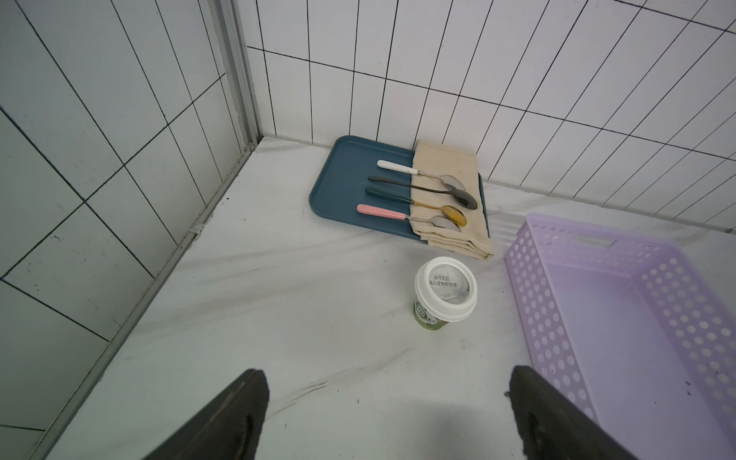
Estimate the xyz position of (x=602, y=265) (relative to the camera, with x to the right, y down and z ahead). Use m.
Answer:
(0.379, 0.055, 0.437)

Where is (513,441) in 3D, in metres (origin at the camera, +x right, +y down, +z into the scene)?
(0.144, 0.210, 0.275)

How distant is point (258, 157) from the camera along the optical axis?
48.4cm

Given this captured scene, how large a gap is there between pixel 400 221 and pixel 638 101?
461mm

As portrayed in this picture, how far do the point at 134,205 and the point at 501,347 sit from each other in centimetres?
49.1

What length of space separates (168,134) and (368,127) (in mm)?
330

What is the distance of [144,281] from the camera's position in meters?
0.341

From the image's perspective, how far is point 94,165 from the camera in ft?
0.873

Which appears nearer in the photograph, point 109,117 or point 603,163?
point 109,117

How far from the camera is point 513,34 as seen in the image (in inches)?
15.82

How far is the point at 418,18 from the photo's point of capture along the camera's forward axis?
1.319ft

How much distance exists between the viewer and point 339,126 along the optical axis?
1.741ft

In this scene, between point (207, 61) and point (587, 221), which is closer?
point (207, 61)

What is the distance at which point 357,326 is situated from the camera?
32.0 cm

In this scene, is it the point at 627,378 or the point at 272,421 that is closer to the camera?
the point at 272,421

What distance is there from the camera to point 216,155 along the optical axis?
1.503 ft

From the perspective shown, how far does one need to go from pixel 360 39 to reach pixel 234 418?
49.7 cm

